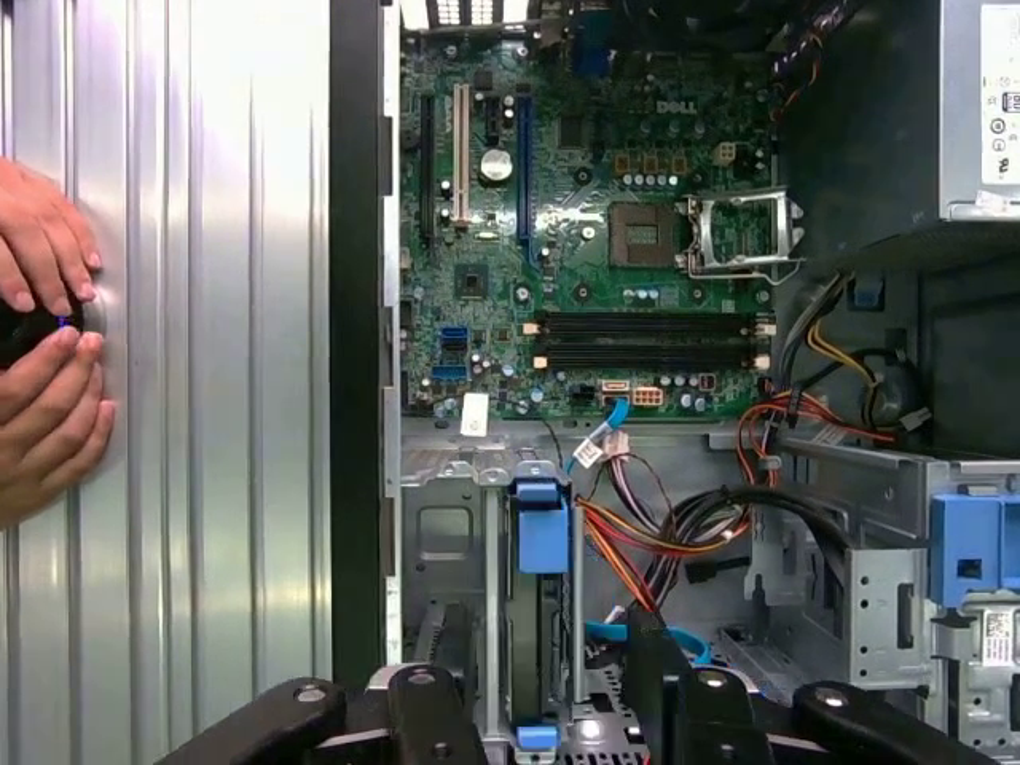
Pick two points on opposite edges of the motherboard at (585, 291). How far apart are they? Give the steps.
True size ~ 22.8 cm
Edges: (585, 416), (587, 62)
Size in the image = sqrt((587 - 585)**2 + (416 - 62)**2) = 354 px
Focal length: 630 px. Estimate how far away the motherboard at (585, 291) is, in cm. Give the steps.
Distance from the camera = focal length * true size / size in the image = 630 * 22.8 / 354 = 40.6 cm
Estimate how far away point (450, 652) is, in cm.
12.9
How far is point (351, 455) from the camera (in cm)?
24.7
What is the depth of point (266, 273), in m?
0.42
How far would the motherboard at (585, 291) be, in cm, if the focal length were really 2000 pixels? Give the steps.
Distance from the camera = focal length * true size / size in the image = 2000 * 22.8 / 354 = 128.8 cm
